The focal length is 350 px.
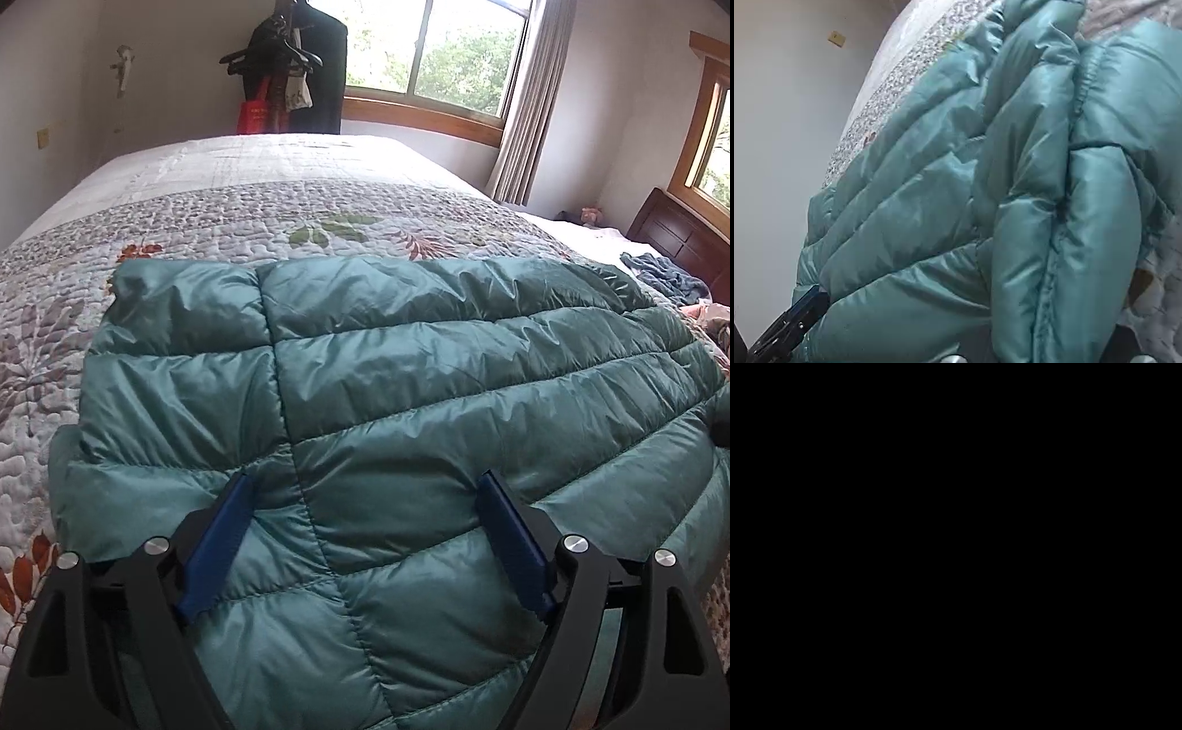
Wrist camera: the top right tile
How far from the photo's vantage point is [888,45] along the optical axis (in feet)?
3.560

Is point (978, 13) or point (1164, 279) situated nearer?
point (1164, 279)

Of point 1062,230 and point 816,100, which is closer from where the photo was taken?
point 1062,230

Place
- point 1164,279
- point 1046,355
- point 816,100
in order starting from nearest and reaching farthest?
1. point 1046,355
2. point 1164,279
3. point 816,100

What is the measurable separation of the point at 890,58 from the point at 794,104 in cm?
89.0

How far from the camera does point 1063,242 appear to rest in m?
0.095

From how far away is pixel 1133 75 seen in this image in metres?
0.105

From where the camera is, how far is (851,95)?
1.761 meters

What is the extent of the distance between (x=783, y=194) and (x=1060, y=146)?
1.519 metres

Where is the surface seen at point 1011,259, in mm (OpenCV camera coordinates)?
(15, 22, 99)

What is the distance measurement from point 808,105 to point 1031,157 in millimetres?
1717

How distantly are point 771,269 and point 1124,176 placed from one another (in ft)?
4.816

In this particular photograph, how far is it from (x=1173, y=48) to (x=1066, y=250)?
86 millimetres

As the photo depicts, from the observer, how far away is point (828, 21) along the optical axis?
1.790 meters

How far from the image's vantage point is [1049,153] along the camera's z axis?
0.345ft

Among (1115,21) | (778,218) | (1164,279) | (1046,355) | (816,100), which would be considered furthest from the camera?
(816,100)

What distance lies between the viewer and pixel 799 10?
168.4cm

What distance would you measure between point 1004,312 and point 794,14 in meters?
2.082

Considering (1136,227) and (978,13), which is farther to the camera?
(978,13)

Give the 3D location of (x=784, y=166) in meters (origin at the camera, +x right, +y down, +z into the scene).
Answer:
(-0.782, -0.082, 1.440)

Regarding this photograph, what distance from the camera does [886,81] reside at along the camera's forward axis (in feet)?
2.528

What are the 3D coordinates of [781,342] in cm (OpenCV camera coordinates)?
(-15.7, 12.5, 24.7)

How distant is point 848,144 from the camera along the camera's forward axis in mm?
823
